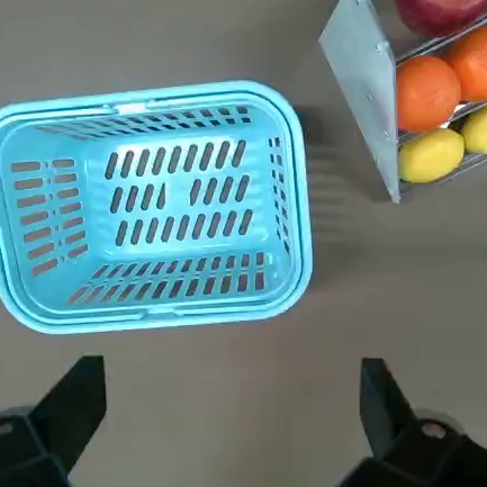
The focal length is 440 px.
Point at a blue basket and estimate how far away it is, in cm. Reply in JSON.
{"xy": [150, 208], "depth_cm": 60.4}
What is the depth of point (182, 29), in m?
0.56
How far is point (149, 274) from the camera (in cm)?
54.6
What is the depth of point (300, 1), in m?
0.56
